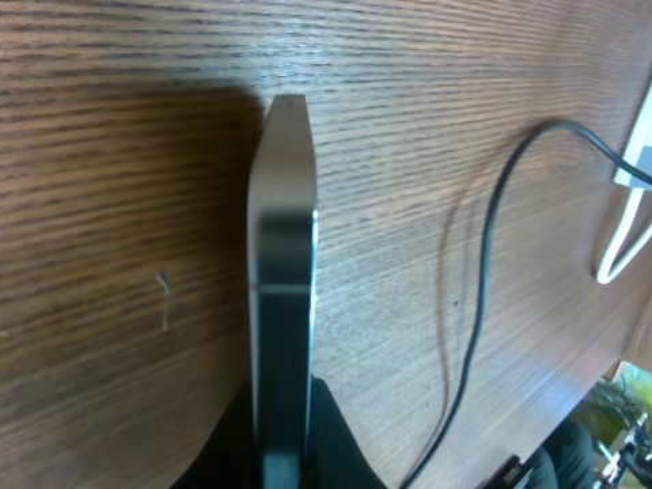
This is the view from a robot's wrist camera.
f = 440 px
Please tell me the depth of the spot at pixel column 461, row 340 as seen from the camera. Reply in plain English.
In this image, the depth of the spot at pixel column 461, row 340 is roughly 259 millimetres.
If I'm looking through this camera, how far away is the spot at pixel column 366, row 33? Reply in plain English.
The spot at pixel column 366, row 33 lies at roughly 125 millimetres from the camera.
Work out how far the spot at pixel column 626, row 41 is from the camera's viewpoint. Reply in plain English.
Measured from the camera, the spot at pixel column 626, row 41 is 256 millimetres away.
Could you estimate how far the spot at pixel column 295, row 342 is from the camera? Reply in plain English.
Seen from the camera, the spot at pixel column 295, row 342 lies at a depth of 65 millimetres.
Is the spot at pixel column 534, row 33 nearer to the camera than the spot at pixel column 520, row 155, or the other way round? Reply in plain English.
Between the spot at pixel column 520, row 155 and the spot at pixel column 534, row 33, the one closer to the camera is the spot at pixel column 534, row 33.
